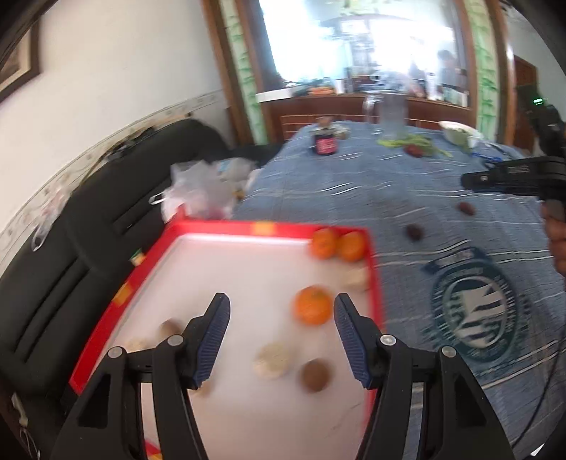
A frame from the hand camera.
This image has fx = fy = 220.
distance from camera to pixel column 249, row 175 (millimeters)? It's about 1049 millimeters away.
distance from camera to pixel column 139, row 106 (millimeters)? It's about 946 millimeters away.
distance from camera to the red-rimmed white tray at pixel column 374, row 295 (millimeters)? It's about 176 millimeters away.
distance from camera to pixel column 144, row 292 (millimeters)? It's about 223 millimeters away.
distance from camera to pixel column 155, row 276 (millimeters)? It's about 243 millimeters away.
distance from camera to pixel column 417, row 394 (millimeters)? It's about 112 millimeters away.
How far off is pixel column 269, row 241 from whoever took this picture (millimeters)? Estimated at 274 millimeters.
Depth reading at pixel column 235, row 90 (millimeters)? Roughly 1285 millimeters.
